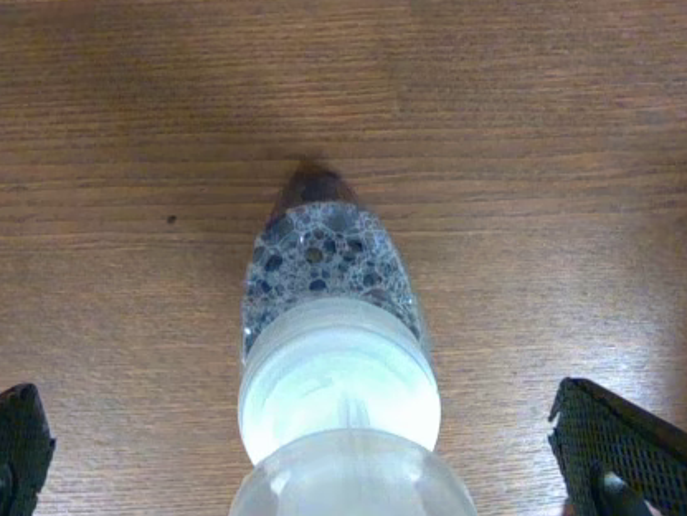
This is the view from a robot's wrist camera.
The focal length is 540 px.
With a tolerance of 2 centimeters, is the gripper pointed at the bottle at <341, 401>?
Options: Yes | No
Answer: Yes
